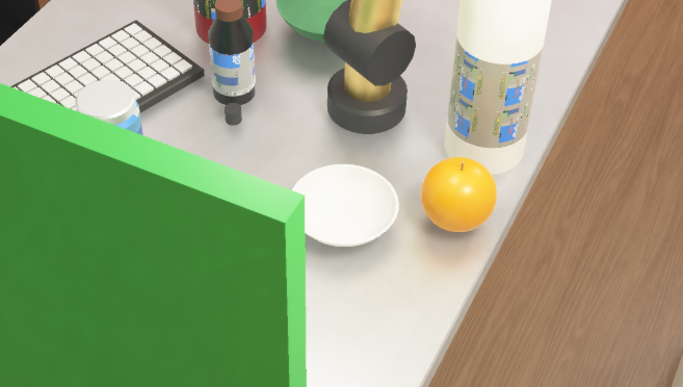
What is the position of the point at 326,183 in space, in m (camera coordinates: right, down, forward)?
(-0.015, -0.010, 1.209)

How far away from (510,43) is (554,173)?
1415 millimetres

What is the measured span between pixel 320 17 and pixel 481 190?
39.4cm

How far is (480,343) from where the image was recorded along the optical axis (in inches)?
85.54

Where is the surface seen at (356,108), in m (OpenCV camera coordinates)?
(0.016, -0.093, 1.261)

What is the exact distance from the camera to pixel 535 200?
7.987 feet

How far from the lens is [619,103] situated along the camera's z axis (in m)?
2.652

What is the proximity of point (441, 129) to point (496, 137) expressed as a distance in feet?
0.335

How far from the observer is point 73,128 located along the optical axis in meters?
0.569

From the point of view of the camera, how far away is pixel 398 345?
42.64 inches

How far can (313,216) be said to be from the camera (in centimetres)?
118.9

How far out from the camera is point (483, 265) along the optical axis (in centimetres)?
115.5

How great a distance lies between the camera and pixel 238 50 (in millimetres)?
1256

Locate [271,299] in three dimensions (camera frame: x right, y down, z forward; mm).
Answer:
(-35, 53, 574)

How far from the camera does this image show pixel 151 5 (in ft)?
4.728
